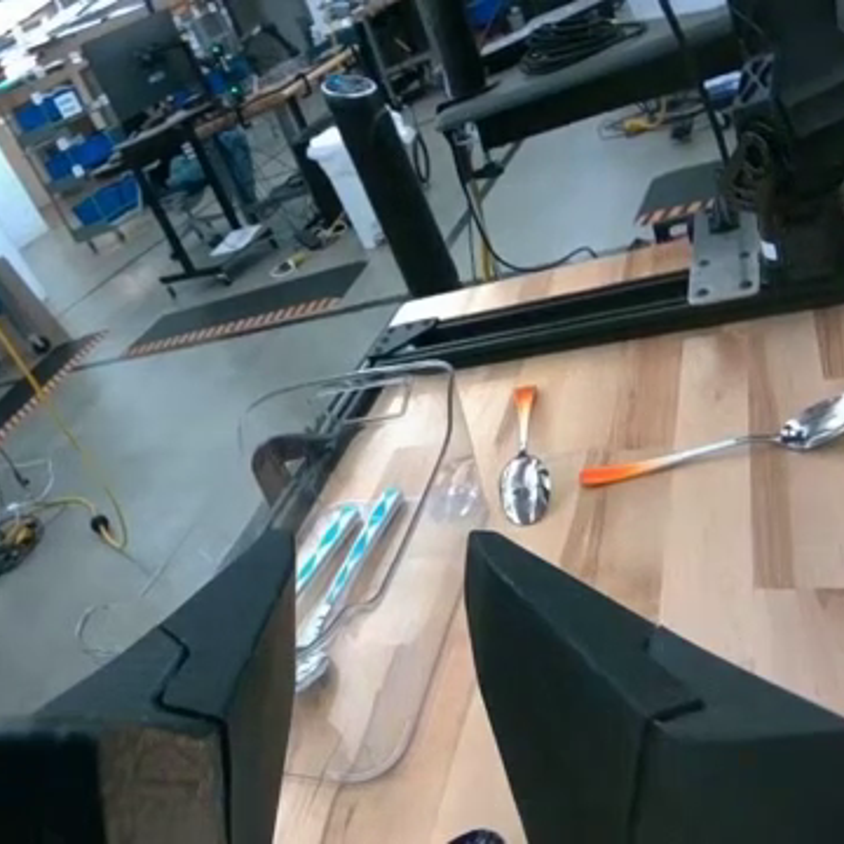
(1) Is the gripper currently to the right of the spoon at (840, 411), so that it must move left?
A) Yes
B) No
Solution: B)
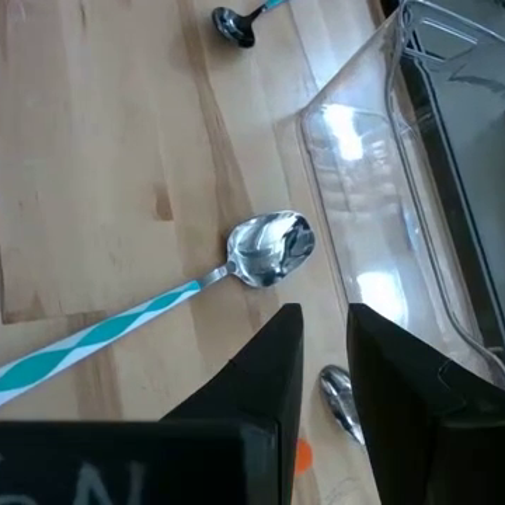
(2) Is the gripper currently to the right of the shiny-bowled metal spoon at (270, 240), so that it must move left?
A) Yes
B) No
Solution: A)
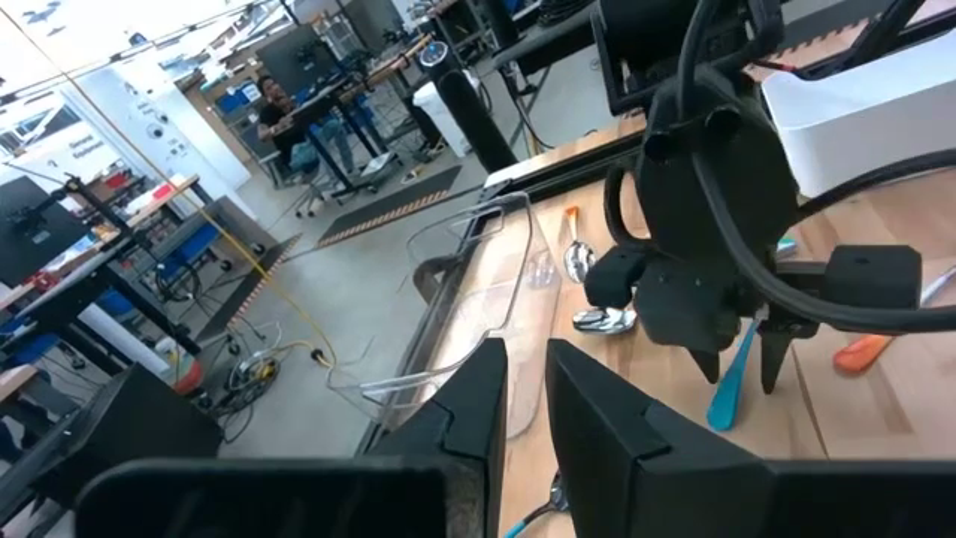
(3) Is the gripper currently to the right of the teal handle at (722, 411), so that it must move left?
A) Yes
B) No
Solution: B)
